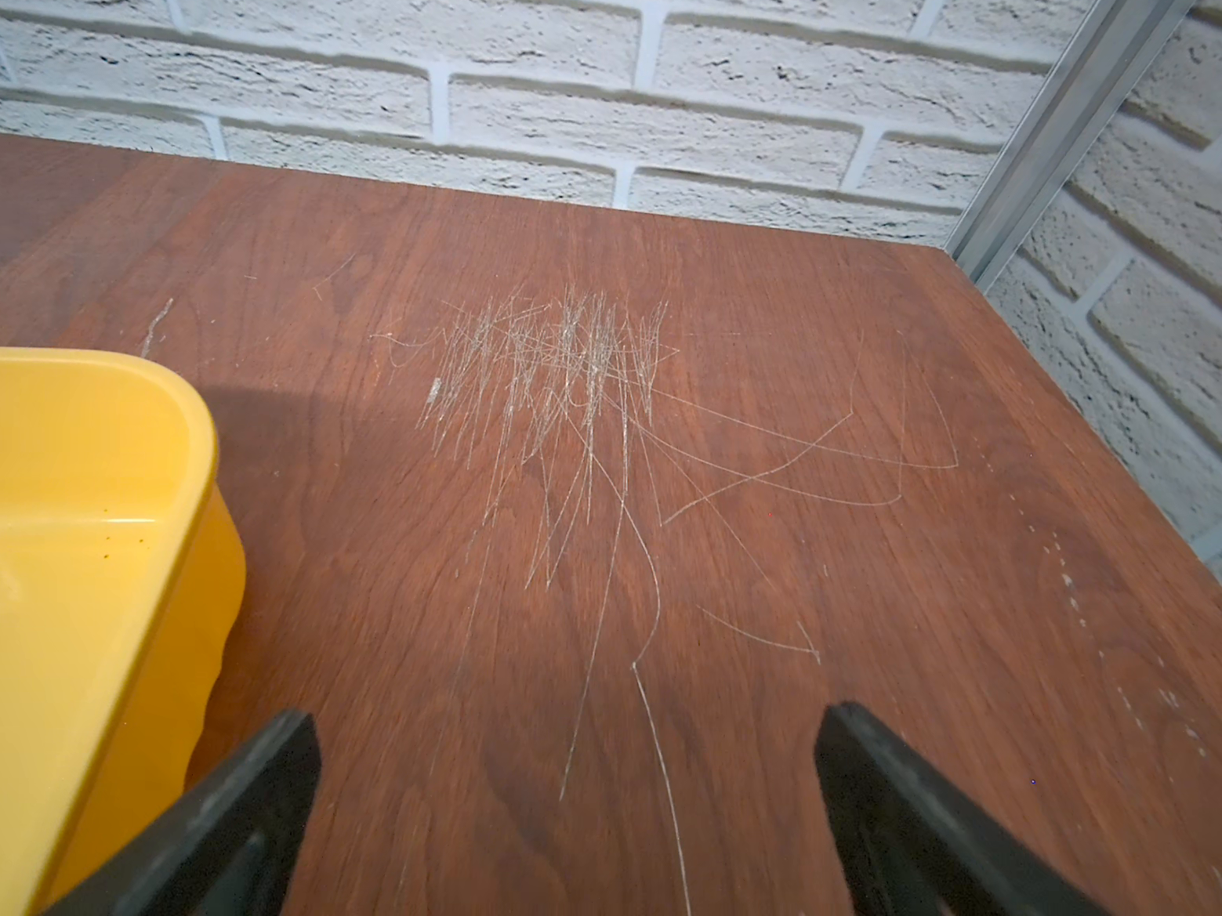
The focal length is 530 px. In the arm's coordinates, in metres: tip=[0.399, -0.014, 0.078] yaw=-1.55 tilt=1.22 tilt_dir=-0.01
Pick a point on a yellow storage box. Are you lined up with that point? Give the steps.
Yellow storage box: at (45, 571)
Going straight down, the gripper lands at: (550, 818)
Offset right in the image: about -0.165 m
Offset up in the image: about 0.056 m
Image right, in the arm's axes = (cos(yaw), sin(yaw)) = (cos(-1.55), sin(-1.55)) = (0.021, -1.000)
Image up, in the arm's axes = (-sin(yaw), cos(yaw)) = (1.000, 0.021)
Move = offset right * image right + offset up * image up = -0.165 * (0.021, -1.000) + 0.056 * (1.000, 0.021) = (0.053, 0.166) m
New position = tip + move = (0.399, -0.014) + (0.053, 0.166) = (0.452, 0.152) m
Length of the move = sqrt(0.053^2 + 0.166^2) = 0.174 m
Lined up (within 0.02 m)? 0.174 >= 0.02, so no
